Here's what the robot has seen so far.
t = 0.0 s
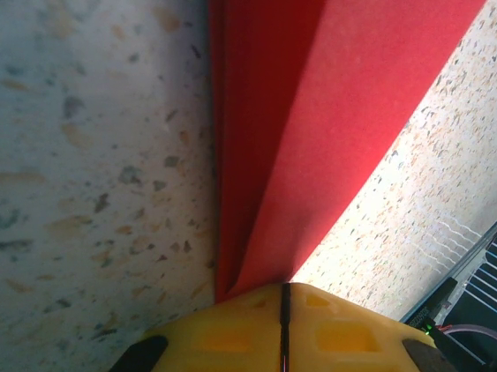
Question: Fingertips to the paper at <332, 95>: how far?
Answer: I estimate 5.9 cm.

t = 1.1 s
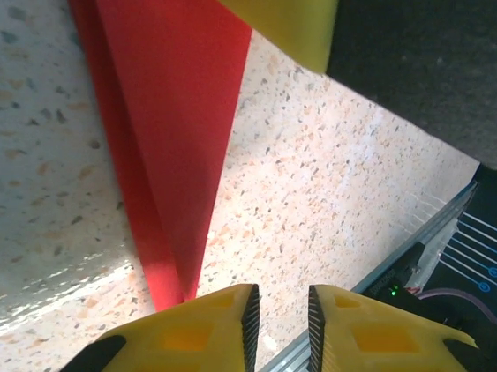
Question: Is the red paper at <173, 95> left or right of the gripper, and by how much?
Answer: Approximately 2.6 cm left.

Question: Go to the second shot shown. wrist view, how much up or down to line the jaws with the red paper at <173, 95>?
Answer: It's 5.3 cm up.

